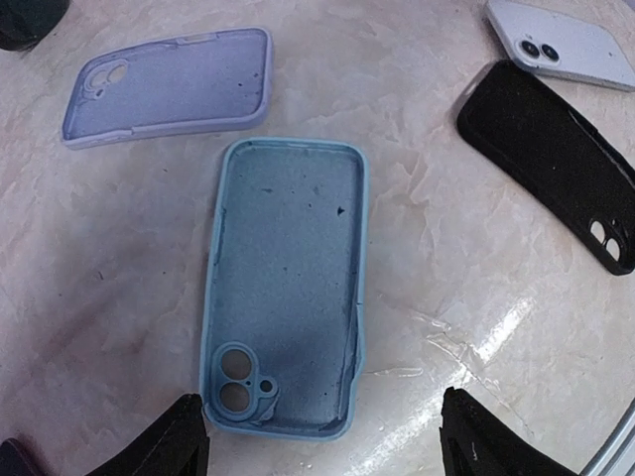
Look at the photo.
The left/right displacement of the white phone at 550,44 relative to the tool tip is 16.3 cm right.
The distance from the camera to the white phone at 550,44 is 18.3 cm.
In gripper coordinates, the vertical delta from the gripper's pointing axis to the white phone at 550,44 is 13.0 cm up.
